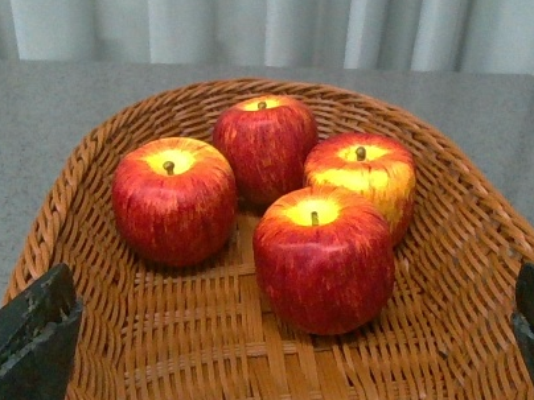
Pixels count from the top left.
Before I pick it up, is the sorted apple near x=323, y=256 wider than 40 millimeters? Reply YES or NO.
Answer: YES
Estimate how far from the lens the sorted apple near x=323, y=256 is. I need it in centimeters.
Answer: It's about 23.9 centimeters away.
